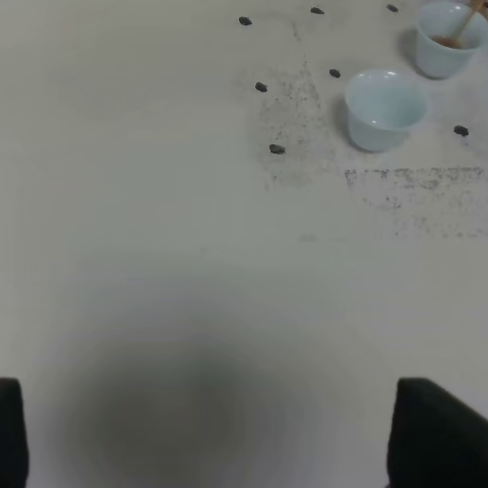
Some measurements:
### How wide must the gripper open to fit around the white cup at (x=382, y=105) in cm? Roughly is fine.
5 centimetres

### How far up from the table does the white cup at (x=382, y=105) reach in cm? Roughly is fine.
4 centimetres

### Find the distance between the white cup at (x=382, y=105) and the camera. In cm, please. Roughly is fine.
42 centimetres

